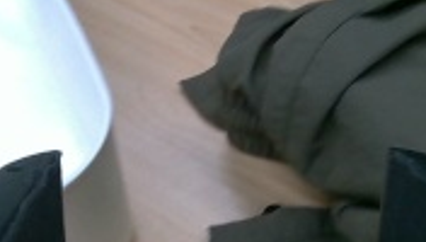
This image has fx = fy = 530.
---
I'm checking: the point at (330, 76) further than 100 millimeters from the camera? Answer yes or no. yes
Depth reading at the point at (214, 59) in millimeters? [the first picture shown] 351
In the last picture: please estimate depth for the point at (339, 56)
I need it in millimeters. 227
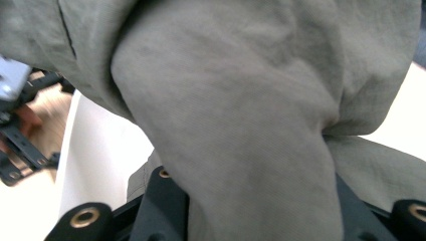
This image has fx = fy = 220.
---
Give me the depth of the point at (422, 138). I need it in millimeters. 272
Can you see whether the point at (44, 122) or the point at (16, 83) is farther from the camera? point at (44, 122)
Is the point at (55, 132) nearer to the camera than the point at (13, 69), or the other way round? point at (13, 69)
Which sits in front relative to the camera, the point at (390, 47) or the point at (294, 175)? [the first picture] point at (390, 47)
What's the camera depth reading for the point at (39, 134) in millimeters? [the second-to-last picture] 319
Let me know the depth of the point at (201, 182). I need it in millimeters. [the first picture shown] 291
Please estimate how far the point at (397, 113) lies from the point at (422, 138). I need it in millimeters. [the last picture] 40
